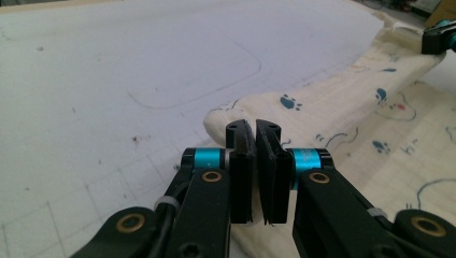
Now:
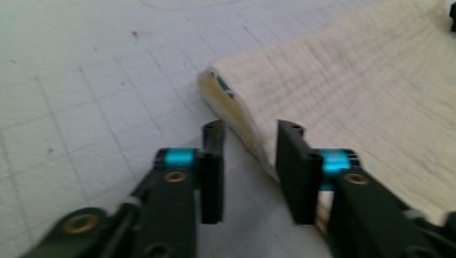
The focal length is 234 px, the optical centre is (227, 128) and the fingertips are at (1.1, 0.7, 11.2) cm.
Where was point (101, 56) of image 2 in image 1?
[105, 169]
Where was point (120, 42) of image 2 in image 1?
[122, 150]
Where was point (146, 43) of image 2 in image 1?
[145, 148]
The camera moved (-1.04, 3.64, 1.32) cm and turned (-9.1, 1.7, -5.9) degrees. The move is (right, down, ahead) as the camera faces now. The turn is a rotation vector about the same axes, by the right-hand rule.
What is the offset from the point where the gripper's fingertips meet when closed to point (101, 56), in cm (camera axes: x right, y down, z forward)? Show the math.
Match in image 1: (105, 169)
Lens distortion: small
Corrected for the turn = (105, 169) rotated by (9.1, -1.7, 5.9) degrees = (96, 119)
Shift in y = 119 - 56 = 63 px
Pixels from centre = 119 - 128 = -9 px
Depth = (focal length × move down - pixels from centre × move ahead) / shift = (234 × 3.64 - (-9) × 1.32) / 63 = (851.76 - (-11.88)) / 63 = 863.64 / 63 = 13.7 cm
Right of the camera = (x - centre x) × depth / focal length = (101 - 227) × 13.7 / 234 = -7.4 cm
Down from the camera = (y - centre y) × depth / focal length = (56 - 128) × 13.7 / 234 = -4.2 cm
From the fingertips = (right, down, depth) - fingertips = (-7.4, -4.2, 13.7) - (1.1, 0.7, 11.2) = (-8.5, -4.9, 2.5) cm
Is that point where the fingertips would close? no
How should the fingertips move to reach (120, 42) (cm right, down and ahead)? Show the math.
Match in image 1: (122, 150)
Lens distortion: small
Corrected for the turn = (122, 150) rotated by (9.1, -1.7, 5.9) degrees = (114, 101)
Shift in y = 101 - 42 = 59 px
Pixels from centre = 101 - 128 = -27 px
Depth = (focal length × move down - pixels from centre × move ahead) / shift = (234 × 3.64 - (-27) × 1.32) / 59 = (851.76 - (-35.64)) / 59 = 887.4 / 59 = 15.0 cm
Right of the camera = (x - centre x) × depth / focal length = (120 - 227) × 15.0 / 234 = -6.9 cm
Down from the camera = (y - centre y) × depth / focal length = (42 - 128) × 15.0 / 234 = -5.5 cm
From the fingertips = (right, down, depth) - fingertips = (-6.9, -5.5, 15.0) - (1.1, 0.7, 11.2) = (-8.0, -6.2, 3.8) cm
Is that point where the fingertips would close? no
